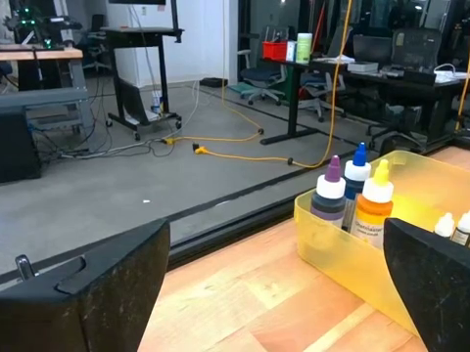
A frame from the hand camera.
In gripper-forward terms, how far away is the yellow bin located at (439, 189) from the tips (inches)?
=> About 12.8 in along the axis.
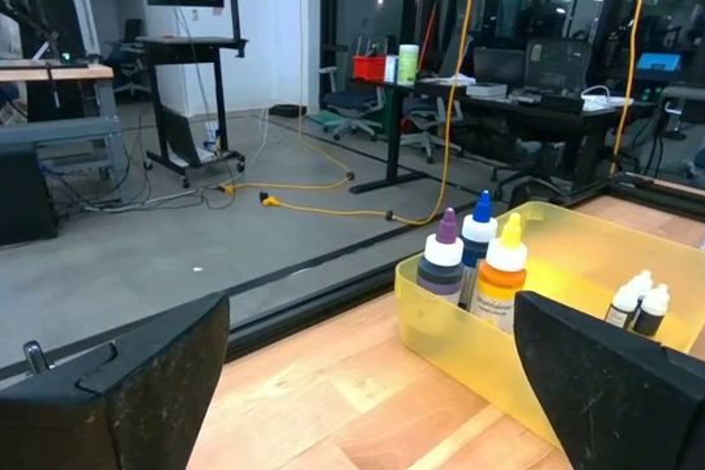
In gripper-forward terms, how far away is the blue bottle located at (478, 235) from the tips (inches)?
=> About 8.9 in along the axis.
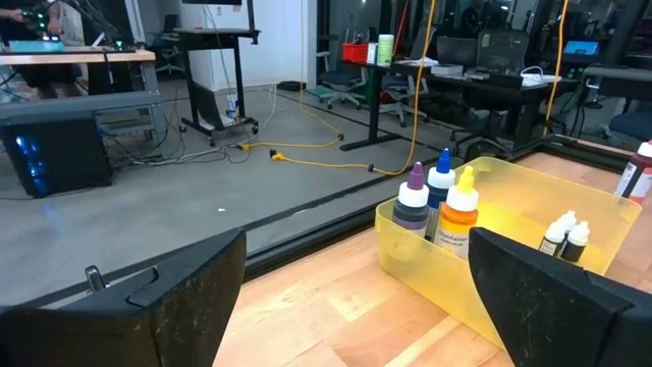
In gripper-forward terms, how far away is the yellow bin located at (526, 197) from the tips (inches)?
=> About 12.8 in along the axis.
